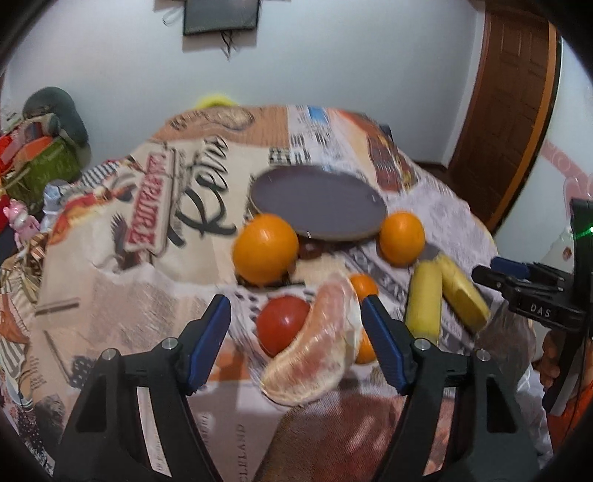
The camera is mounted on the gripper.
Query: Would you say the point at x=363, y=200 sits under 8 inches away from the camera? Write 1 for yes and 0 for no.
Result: 0
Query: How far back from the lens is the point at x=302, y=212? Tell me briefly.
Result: The point at x=302, y=212 sits about 11.8 inches away.
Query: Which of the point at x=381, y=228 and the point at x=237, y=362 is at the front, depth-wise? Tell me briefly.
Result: The point at x=237, y=362 is the nearer one.
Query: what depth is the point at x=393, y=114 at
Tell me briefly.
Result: 56.2 inches, roughly.
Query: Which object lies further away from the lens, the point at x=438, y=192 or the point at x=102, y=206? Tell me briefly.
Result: I'd go with the point at x=438, y=192.
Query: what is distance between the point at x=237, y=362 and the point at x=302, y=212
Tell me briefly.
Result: About 8.0 inches, straight-line.
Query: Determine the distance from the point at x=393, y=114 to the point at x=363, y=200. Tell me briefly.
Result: Somewhere around 60.8 inches.
